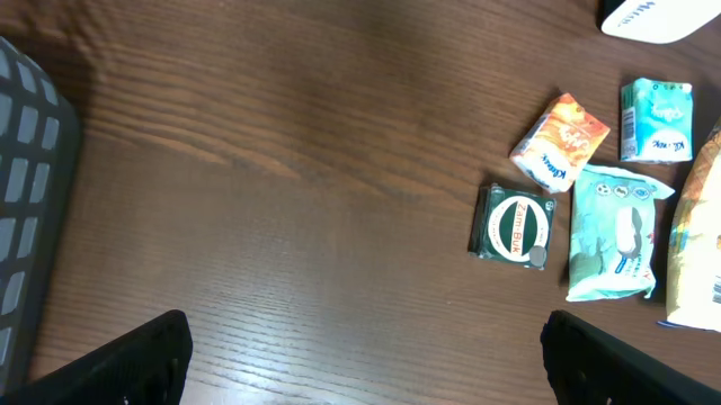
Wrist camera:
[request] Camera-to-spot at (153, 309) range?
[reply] 11.6 inches
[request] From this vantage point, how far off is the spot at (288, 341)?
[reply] 12.1 inches
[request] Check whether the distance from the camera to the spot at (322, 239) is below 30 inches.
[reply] yes
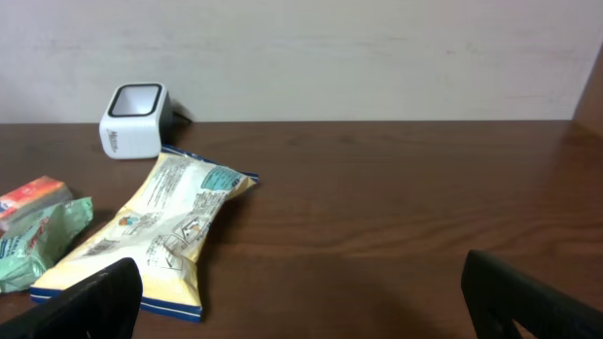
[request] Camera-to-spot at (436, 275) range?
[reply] 11.7 inches
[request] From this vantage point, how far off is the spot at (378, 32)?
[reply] 21.0 inches
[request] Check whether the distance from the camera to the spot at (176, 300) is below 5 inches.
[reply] no
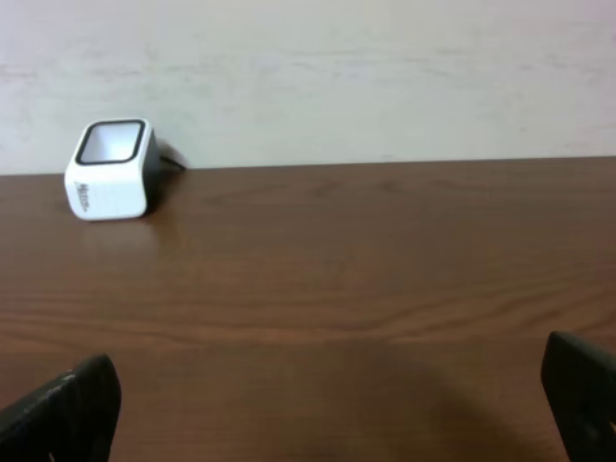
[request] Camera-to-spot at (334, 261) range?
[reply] 16.2 inches
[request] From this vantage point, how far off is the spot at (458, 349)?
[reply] 12.2 inches
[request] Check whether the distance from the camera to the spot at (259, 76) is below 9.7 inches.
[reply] no
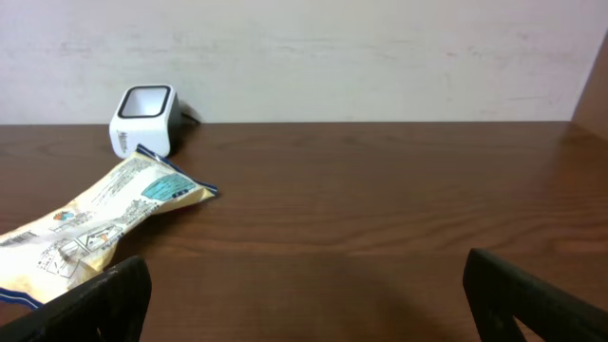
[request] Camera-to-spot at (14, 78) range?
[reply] 22.2 inches
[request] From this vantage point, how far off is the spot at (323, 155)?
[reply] 19.6 inches
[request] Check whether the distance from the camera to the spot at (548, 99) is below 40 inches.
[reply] yes
